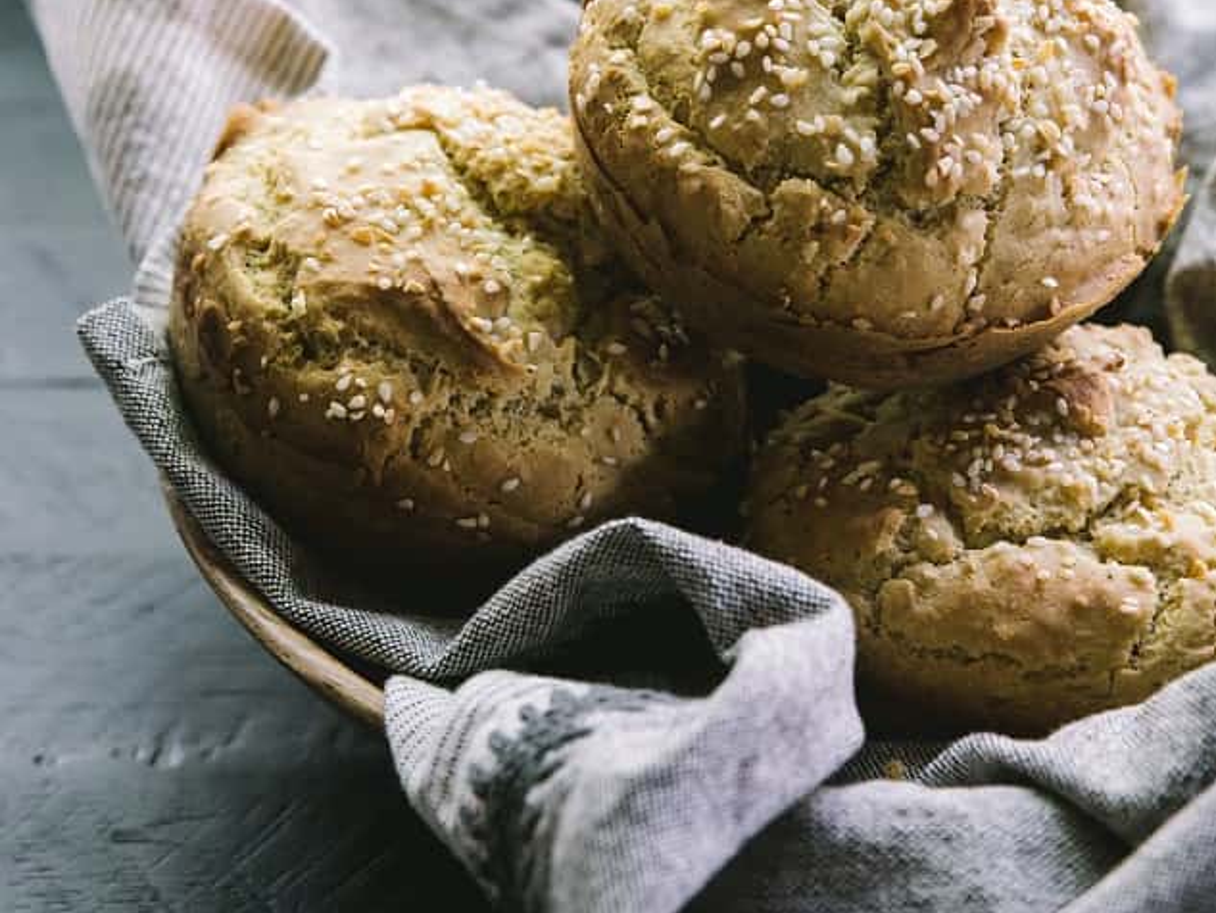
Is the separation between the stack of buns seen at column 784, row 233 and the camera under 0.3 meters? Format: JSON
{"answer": false}
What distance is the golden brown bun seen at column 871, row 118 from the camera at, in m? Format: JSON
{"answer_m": 0.632}
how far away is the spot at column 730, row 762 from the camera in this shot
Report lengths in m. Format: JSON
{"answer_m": 0.581}
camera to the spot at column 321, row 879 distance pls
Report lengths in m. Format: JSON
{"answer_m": 0.642}
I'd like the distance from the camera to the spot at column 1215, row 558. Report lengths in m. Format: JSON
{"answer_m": 0.632}
